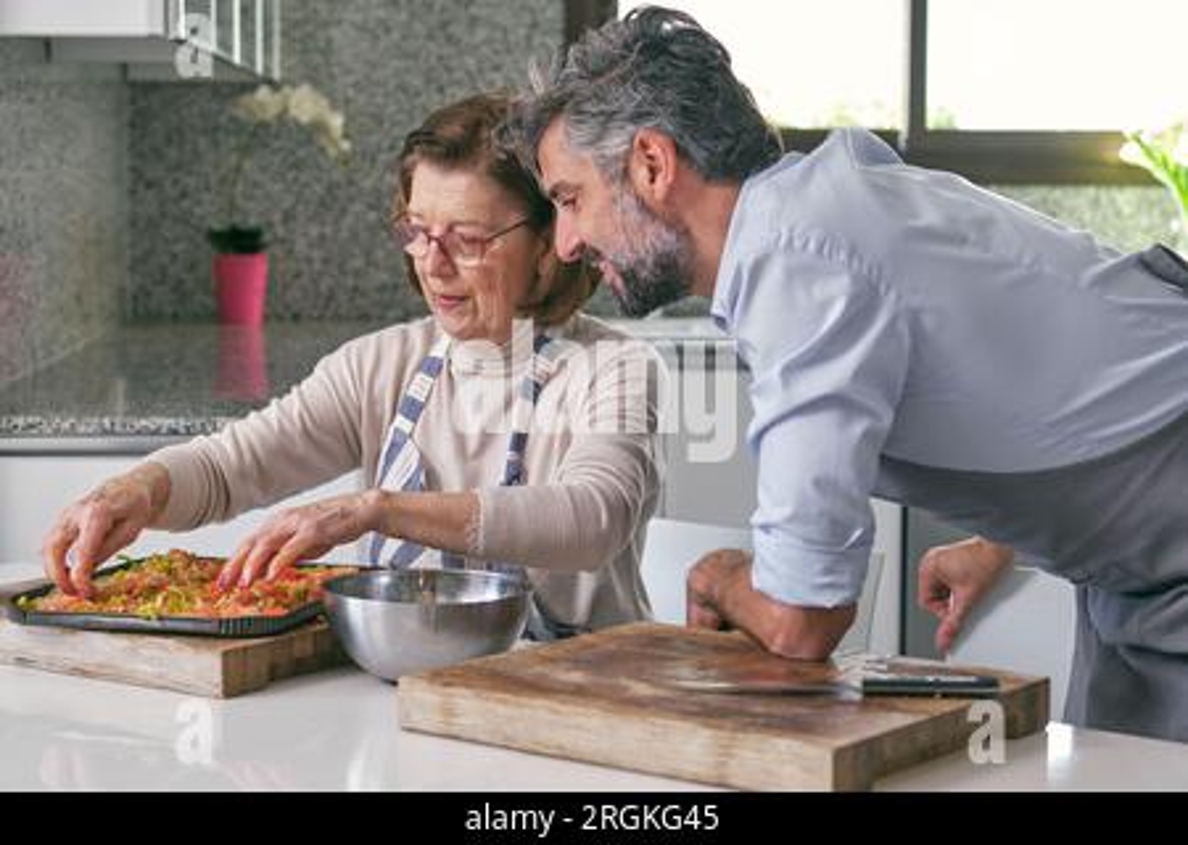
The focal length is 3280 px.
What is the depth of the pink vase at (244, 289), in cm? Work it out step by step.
Endpoints: (241, 253), (241, 326)
Real size ~ 10.3 cm
Size in pixels = 326 - 253 = 73 px
Distance = focal length * real size / size in pixels = 3280 * 10.3 / 73 = 462.8 cm
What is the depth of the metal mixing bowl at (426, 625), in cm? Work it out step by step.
Endpoints: (324, 609), (529, 609)
Real size ~ 16.5 cm
Size in pixels = 529 - 324 = 205 px
Distance = focal length * real size / size in pixels = 3280 * 16.5 / 205 = 264.0 cm
